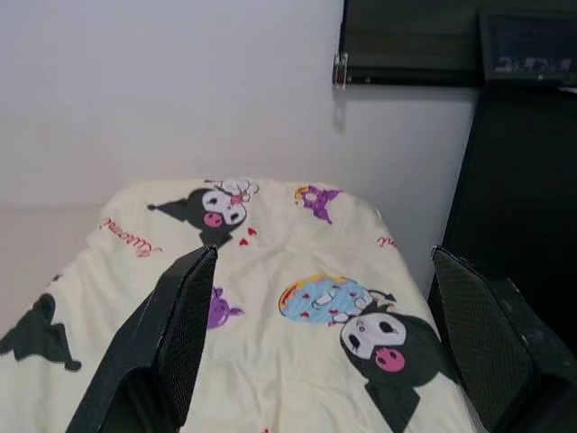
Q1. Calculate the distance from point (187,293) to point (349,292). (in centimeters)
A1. Around 56.1 centimeters.

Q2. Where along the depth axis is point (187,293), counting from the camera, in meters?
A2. Roughly 0.084 meters from the viewpoint.

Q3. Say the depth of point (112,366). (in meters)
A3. It's about 0.066 meters away.

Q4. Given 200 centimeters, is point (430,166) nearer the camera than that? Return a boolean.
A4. true

